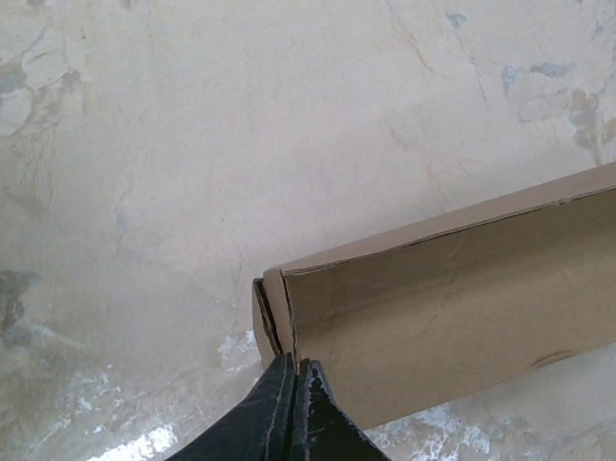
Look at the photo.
In 3D, how far are the fingertips from the cardboard at 423,314?
=> about 57mm
